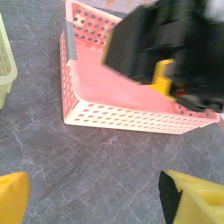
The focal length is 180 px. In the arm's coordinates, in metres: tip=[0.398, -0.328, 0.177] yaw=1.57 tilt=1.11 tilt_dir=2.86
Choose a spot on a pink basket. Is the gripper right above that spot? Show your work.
Pink basket: pixel (130, 119)
Spot straight below the gripper: (29, 210)
Offset right in the image ≈ 0.122 m
Offset up in the image ≈ 0.127 m
Image right, in the arm's axes = (cos(yaw), sin(yaw)) = (cos(1.57), sin(1.57)) = (0.001, 1.000)
Image up, in the arm's axes = (-sin(yaw), cos(yaw)) = (-1.000, 0.001)
Move = offset right * image right + offset up * image up = 0.122 * (0.001, 1.000) + 0.127 * (-1.000, 0.001) = (-0.127, 0.122) m
Goal = tip + move = (0.398, -0.328) + (-0.127, 0.122) = (0.271, -0.206) m
Distance to move = sqrt((-0.127)^2 + 0.122^2) = 0.176 m
Lined up (within 0.02 m)? 0.176 >= 0.02, so no
